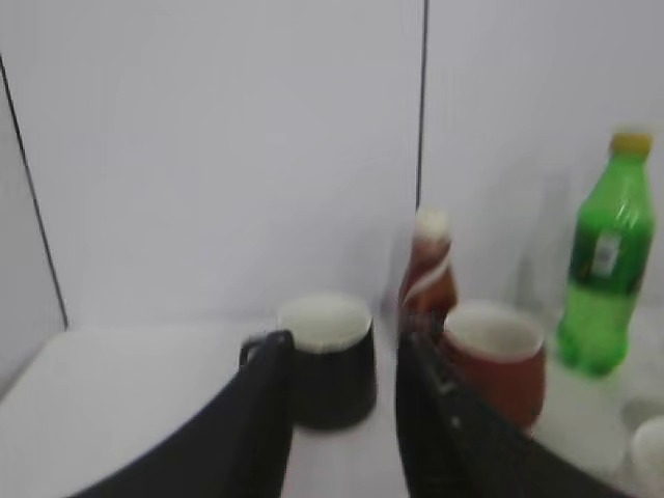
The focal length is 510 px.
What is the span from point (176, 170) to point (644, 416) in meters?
0.49

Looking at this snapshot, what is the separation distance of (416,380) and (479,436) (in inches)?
0.78

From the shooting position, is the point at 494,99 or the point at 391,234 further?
the point at 391,234

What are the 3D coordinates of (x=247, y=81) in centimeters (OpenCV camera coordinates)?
(-8.2, -14.6, 49.7)

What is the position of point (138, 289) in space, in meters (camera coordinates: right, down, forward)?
(-0.217, 0.066, 0.574)

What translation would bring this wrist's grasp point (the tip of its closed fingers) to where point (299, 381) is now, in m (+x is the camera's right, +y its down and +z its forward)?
(-0.029, 0.089, 0.293)

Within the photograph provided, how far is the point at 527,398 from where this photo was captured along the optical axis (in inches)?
15.73

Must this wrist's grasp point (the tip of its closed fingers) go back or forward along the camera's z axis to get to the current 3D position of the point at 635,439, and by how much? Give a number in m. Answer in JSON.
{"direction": "forward", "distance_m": 0.189}

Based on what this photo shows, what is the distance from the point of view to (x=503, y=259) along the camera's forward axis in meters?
0.58

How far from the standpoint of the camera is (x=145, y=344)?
0.55m

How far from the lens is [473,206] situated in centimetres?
55.5

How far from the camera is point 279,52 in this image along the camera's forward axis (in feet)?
1.60

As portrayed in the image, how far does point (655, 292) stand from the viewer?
1.996 ft

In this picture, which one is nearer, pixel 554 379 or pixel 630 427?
pixel 630 427

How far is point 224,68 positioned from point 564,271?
1.424ft

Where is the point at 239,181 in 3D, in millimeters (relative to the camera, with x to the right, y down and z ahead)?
(-97, -53, 535)

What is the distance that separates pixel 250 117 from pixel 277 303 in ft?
0.71

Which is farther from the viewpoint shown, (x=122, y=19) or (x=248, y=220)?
(x=248, y=220)

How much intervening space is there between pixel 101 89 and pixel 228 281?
23.5cm

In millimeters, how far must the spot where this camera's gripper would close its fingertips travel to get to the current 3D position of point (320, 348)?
288

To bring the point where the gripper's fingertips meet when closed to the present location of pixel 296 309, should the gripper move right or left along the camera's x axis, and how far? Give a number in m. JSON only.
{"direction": "left", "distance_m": 0.035}

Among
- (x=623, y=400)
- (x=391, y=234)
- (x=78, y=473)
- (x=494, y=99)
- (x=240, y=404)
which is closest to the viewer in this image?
(x=240, y=404)

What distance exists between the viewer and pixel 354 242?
570mm

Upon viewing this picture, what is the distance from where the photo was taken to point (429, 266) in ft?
1.55

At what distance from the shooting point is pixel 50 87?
0.49 m

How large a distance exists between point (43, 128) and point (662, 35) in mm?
610

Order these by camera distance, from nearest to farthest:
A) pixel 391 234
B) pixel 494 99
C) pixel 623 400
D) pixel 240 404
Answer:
1. pixel 240 404
2. pixel 623 400
3. pixel 494 99
4. pixel 391 234
